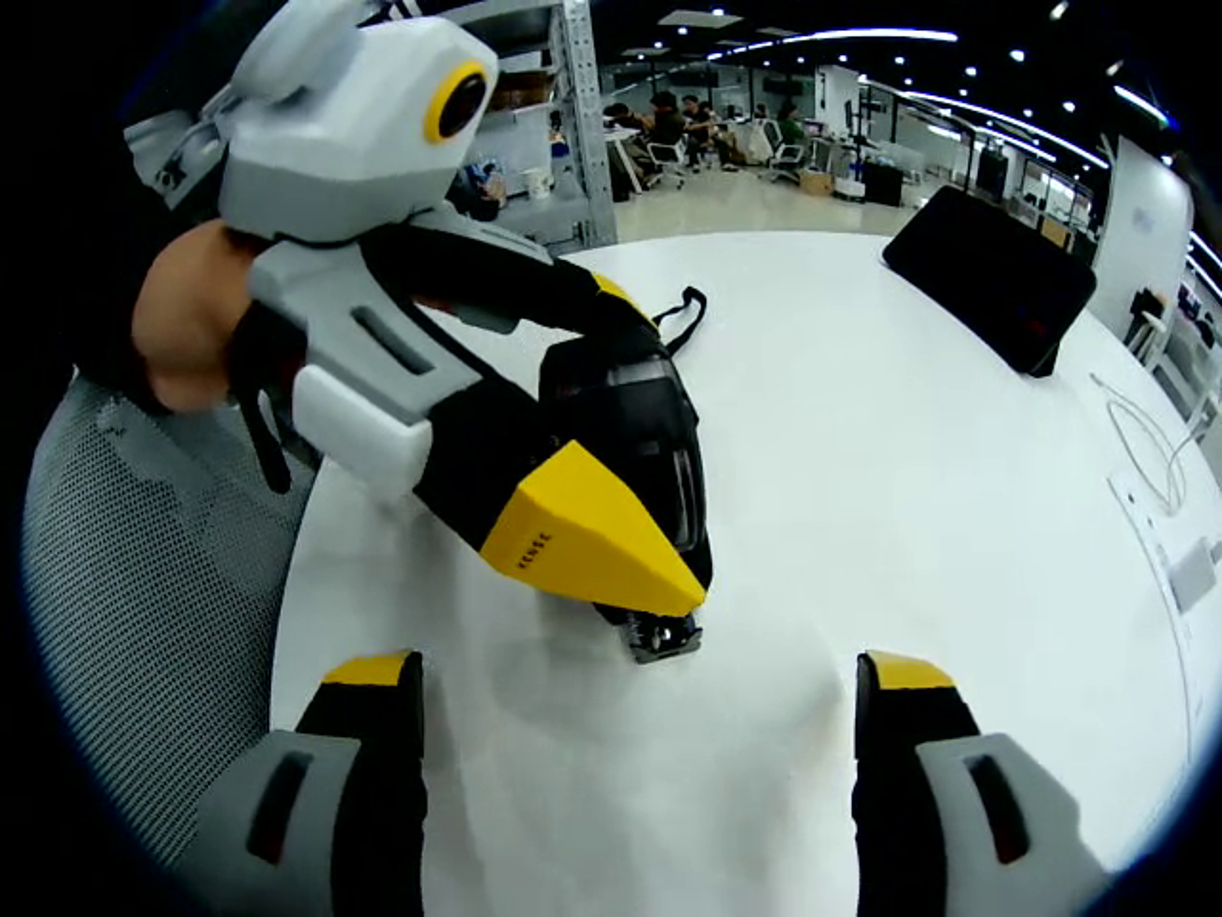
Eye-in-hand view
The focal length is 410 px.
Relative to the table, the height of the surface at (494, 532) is 9.0 centimetres.
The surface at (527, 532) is 8.9 centimetres above the table.
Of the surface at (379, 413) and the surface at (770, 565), the surface at (379, 413) is higher.
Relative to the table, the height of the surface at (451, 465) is 10.4 centimetres.
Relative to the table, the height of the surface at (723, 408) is 0.0 centimetres.
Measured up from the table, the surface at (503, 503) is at 9.5 centimetres.
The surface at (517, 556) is 8.4 centimetres above the table.
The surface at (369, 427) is 11.7 centimetres above the table.
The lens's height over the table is 15.1 centimetres.
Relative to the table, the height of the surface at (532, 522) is 9.1 centimetres.
